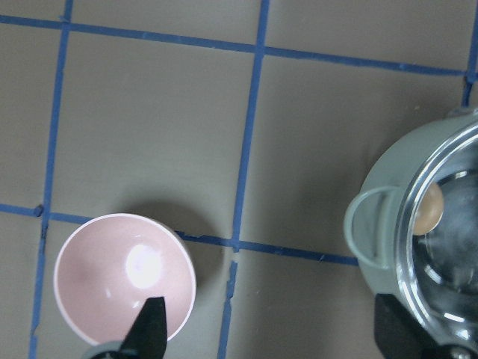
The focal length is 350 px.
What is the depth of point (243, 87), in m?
0.426
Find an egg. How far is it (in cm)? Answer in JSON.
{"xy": [427, 218], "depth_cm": 35.0}
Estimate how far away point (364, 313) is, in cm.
43.4
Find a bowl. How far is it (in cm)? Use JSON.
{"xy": [122, 259], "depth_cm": 42.3}
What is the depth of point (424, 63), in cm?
41.1
